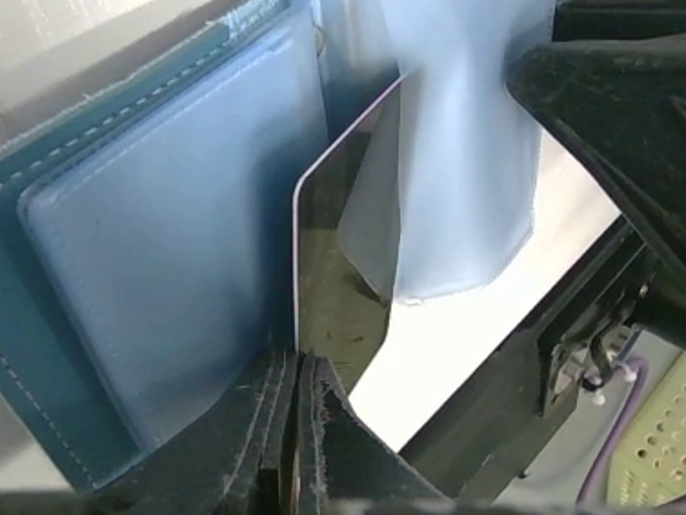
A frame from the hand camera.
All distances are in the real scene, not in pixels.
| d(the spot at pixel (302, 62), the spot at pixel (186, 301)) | 4.5 cm |
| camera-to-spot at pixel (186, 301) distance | 12.1 cm |
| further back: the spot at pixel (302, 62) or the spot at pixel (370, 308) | the spot at pixel (370, 308) |
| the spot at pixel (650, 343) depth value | 52.3 cm |
